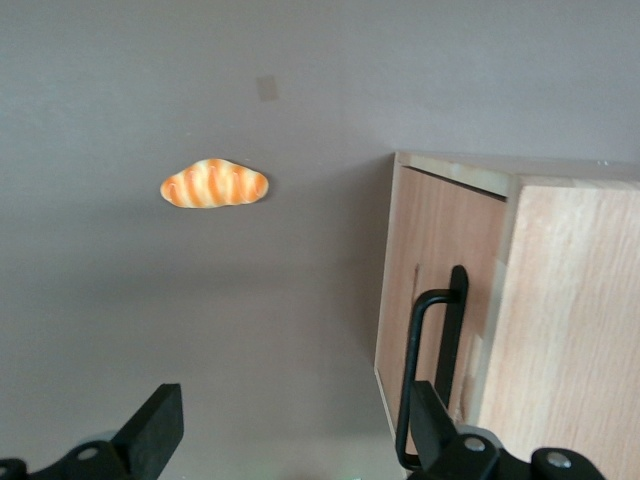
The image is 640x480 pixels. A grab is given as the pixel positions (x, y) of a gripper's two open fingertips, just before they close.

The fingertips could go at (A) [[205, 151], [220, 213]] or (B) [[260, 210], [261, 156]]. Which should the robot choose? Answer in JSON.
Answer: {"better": "A", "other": "slips"}

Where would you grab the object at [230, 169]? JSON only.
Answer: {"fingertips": [[213, 151], [219, 212]]}

